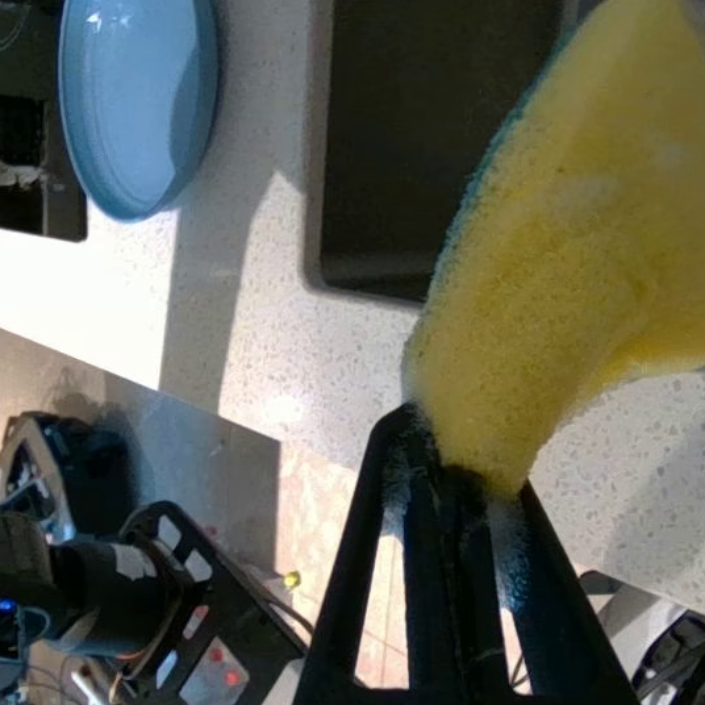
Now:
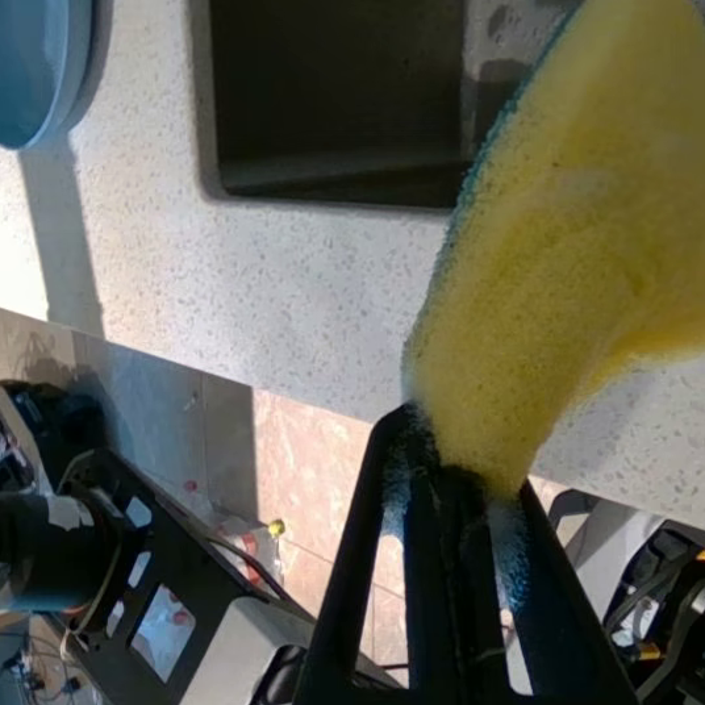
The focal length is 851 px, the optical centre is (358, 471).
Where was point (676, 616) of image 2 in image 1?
[693, 703]
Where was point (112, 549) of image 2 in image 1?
[171, 600]
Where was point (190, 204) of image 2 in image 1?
[290, 291]
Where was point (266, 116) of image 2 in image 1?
[367, 216]
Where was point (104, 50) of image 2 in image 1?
[221, 141]
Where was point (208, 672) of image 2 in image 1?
out of view
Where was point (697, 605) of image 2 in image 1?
out of view
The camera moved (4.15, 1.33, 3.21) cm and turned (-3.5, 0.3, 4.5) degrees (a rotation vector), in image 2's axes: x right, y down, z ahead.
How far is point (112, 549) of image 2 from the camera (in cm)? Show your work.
Match in image 1: (171, 600)
Lens distortion: small
With the camera's turn undone = (171, 600) rotated by (3.5, -0.3, -4.5) degrees = (176, 562)
Parallax in x = 176 - 112 = 64 px
Pixels from centre = 176 - 358 = -182 px
Depth = (focal length × move right - pixels from centre × move ahead) / parallax = (851 × 4.15 - (-182) × 3.21) / 64 = (3531.65 - (-584.22)) / 64 = 4115.87 / 64 = 64.3 cm
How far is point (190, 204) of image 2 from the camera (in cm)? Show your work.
Match in image 1: (290, 291)
Lens distortion: small
With the camera's turn undone = (290, 291) rotated by (3.5, -0.3, -4.5) degrees = (268, 242)
Parallax in x = 268 - 190 = 78 px
Pixels from centre = 268 - 358 = -90 px
Depth = (focal length × move right - pixels from centre × move ahead) / parallax = (851 × 4.15 - (-90) × 3.21) / 78 = (3531.65 - (-288.9)) / 78 = 3820.55 / 78 = 49.0 cm
